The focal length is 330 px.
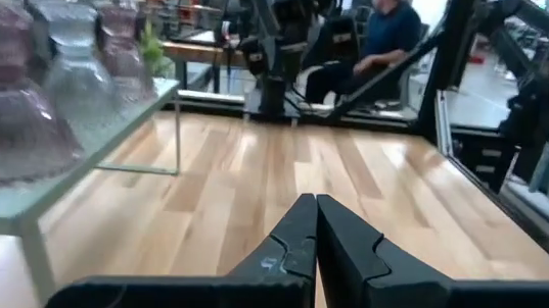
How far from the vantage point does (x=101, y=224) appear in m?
0.382

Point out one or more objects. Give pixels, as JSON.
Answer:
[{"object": "person", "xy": [385, 35]}]

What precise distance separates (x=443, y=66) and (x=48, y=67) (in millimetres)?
700

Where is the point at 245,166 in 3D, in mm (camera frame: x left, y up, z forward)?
(46, -21, 544)

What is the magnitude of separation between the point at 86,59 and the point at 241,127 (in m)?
0.435

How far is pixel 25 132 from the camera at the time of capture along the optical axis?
0.202m

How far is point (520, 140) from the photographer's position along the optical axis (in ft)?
2.395

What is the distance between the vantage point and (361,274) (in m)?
0.060

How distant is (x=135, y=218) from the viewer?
0.397 metres

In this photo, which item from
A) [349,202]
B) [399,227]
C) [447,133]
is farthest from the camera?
[447,133]

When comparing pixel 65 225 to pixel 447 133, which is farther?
pixel 447 133

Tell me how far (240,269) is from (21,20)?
8.72 inches

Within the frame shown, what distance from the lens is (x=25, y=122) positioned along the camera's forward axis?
0.202 meters

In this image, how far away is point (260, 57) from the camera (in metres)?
0.573

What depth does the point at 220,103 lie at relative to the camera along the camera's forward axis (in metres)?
0.790

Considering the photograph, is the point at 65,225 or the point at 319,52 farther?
the point at 319,52

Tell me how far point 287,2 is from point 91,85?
1.105 feet

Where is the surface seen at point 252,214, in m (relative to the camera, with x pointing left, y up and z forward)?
(0.028, -0.078, 0.425)
